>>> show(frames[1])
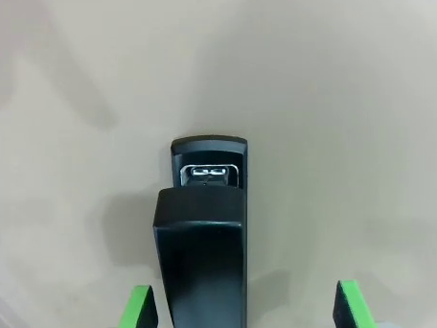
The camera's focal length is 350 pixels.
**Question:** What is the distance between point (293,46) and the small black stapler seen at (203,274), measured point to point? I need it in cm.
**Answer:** 9.5

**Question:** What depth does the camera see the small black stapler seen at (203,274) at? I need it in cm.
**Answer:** 10.7

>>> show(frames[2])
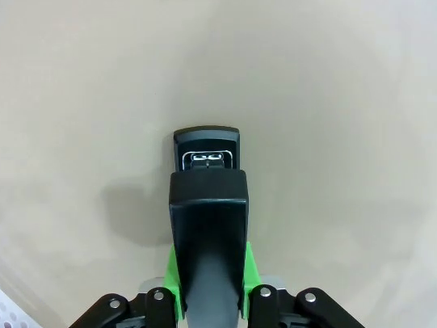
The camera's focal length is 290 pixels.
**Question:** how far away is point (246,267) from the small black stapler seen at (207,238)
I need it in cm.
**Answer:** 3.2

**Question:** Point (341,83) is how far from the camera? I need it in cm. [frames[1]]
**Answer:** 13.9

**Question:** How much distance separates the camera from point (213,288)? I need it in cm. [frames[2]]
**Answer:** 11.3

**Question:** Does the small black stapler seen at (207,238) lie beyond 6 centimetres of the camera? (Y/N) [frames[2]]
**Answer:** Y.

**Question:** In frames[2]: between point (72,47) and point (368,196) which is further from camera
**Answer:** point (368,196)

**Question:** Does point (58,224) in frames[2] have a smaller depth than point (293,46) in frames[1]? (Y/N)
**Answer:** N.

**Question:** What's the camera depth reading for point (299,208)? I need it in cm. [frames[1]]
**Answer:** 15.8

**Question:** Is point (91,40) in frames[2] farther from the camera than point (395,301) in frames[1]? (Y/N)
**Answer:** N.

